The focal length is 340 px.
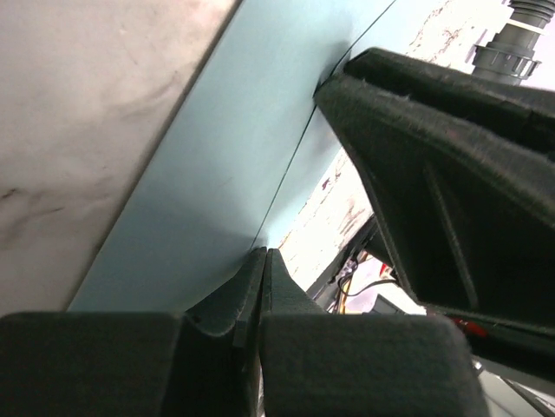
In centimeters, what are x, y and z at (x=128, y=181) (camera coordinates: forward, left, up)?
(6.2, 2.8, 0.6)

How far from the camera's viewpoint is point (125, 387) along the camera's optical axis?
0.095 ft

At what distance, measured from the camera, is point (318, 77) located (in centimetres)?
10.0

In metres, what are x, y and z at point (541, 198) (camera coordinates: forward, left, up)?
(0.072, -0.056, 0.003)

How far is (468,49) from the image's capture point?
0.343m

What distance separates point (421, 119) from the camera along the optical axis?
0.281ft

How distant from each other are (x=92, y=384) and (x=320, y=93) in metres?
0.092

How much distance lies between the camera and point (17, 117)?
0.041 m

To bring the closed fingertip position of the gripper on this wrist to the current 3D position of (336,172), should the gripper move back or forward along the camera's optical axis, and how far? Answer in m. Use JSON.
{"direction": "forward", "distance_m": 0.039}

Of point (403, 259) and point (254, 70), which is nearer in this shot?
point (254, 70)

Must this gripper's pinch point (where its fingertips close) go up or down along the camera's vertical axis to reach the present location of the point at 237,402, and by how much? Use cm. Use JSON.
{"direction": "down", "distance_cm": 1.9}

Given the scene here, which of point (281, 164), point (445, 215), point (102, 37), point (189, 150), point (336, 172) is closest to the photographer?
point (102, 37)

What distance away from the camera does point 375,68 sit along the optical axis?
0.346ft

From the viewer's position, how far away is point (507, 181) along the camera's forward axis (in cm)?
7.5

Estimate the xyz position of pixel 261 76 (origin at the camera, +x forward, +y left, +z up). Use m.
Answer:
(0.076, 0.004, 0.031)

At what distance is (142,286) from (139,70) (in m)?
0.055

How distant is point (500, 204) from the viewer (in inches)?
3.30

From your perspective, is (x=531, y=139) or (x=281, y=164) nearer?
(x=531, y=139)

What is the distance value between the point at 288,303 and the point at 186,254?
32mm

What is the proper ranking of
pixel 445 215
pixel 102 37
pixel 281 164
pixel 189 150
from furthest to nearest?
pixel 281 164
pixel 445 215
pixel 189 150
pixel 102 37

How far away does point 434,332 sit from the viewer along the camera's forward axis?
0.106 feet

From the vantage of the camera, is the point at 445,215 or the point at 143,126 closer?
the point at 143,126

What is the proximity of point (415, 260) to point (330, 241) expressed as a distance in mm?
201

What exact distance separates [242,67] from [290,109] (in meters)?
0.029

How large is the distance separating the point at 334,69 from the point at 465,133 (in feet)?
0.147

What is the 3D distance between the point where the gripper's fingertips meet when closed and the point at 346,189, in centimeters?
11.2

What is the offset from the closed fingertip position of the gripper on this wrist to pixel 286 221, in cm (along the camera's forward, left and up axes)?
(1.2, -1.0, 1.4)
